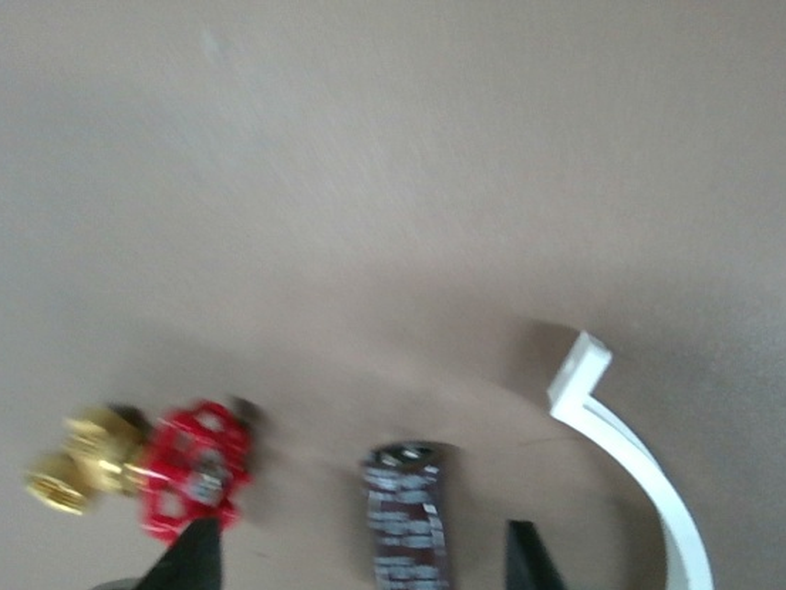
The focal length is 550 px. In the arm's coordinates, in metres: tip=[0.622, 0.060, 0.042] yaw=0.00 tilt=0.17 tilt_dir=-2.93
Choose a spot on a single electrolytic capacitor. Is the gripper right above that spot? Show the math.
Single electrolytic capacitor: pixel (408, 536)
Spot straight below the gripper: (374, 528)
Gap right in the picture ≈ 0.011 m
Gap up in the picture ≈ -0.002 m
Picture right, in the arm's axes = (cos(yaw), sin(yaw)) = (cos(0.00), sin(0.00)) = (1.000, 0.000)
Picture up, in the arm's axes = (-sin(yaw), cos(yaw)) = (0.000, 1.000)
Move = gap right · picture right + gap up · picture up = 0.011 · (1.000, 0.000) + (-0.002) · (0.000, 1.000) = (0.011, -0.002) m
Goal = tip + move = (0.622, 0.060) + (0.011, -0.002) = (0.633, 0.058) m
Distance to move = √(0.011² + (-0.002)²) = 0.011 m
Lined up (within 0.02 m)? 0.011 < 0.02, so yes
